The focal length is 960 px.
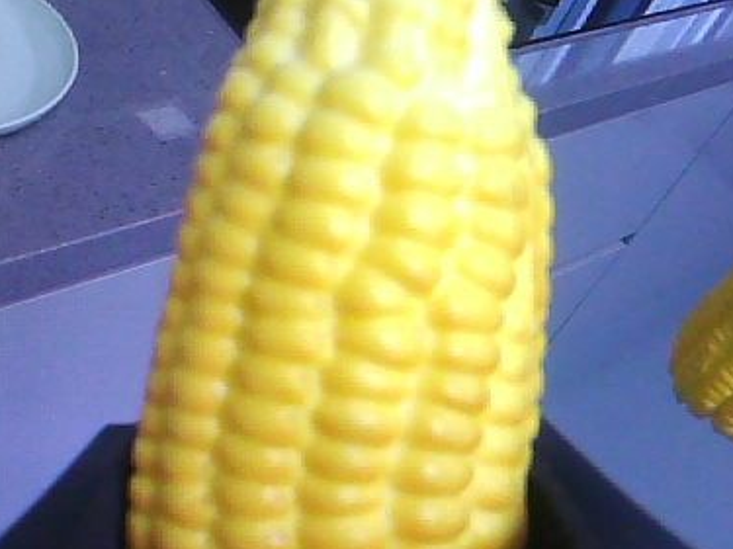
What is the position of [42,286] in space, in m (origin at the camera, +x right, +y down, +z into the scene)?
(-0.222, 0.008, 0.650)

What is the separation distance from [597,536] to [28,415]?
751mm

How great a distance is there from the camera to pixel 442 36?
0.09 meters

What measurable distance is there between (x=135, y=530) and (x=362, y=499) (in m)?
0.02

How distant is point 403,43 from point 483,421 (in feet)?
0.12

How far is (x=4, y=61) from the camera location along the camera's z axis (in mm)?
713

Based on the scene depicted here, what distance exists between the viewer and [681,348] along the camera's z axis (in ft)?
1.02

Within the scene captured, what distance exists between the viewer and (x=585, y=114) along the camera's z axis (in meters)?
0.99

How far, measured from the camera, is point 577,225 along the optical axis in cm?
127.6

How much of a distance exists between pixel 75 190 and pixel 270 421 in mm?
612

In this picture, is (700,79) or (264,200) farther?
(700,79)

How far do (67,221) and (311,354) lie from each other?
59.1 cm

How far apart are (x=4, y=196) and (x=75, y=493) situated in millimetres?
590

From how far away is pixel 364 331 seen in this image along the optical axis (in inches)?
3.45

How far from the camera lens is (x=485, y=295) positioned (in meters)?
0.09

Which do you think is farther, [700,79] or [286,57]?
[700,79]

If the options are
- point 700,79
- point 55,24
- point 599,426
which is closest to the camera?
point 55,24

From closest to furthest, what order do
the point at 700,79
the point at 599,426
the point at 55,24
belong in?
the point at 55,24, the point at 700,79, the point at 599,426

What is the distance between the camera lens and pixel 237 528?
3.51 inches

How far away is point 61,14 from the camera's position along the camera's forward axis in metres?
0.78

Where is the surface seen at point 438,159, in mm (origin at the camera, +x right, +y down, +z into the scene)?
(7, -11, 89)

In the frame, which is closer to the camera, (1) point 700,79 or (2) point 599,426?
(1) point 700,79

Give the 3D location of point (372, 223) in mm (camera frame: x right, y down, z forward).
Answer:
(1, -5, 88)
